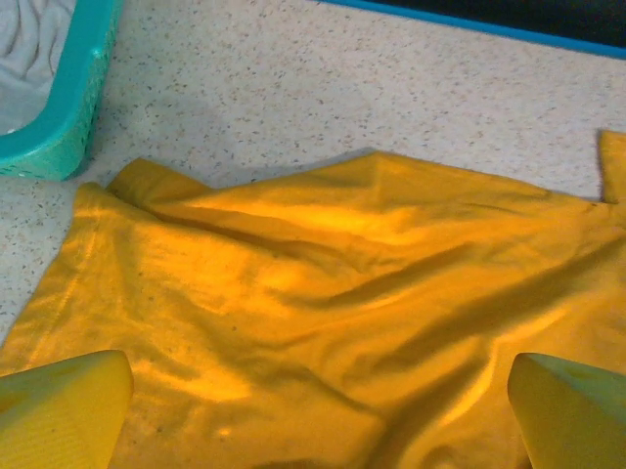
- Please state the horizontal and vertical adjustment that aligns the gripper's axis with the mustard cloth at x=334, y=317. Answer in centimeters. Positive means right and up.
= 1.1, -9.7
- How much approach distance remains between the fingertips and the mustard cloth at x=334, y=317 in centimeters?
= 14.1
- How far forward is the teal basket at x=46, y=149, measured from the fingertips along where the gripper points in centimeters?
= 9.3
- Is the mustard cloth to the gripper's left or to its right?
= right
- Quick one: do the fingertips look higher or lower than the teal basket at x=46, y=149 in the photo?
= lower
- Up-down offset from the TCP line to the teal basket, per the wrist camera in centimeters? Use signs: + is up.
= 3.1
